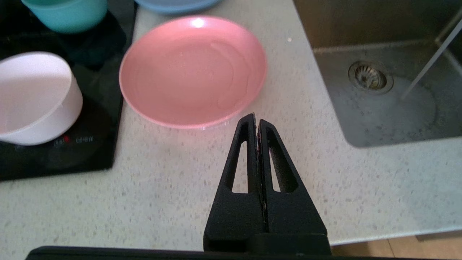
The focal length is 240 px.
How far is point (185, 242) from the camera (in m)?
0.245
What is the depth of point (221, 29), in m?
0.384
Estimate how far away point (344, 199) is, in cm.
25.8
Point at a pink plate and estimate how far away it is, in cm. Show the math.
Location: (193, 70)
Edges: (125, 99), (261, 45)
Size in the image = sqrt((261 - 125)**2 + (99 - 45)**2) = 146 px
True size ~ 20.5 cm
Depth = focal length * true size / size in the image = 240 * 20.5 / 146 = 33.7 cm
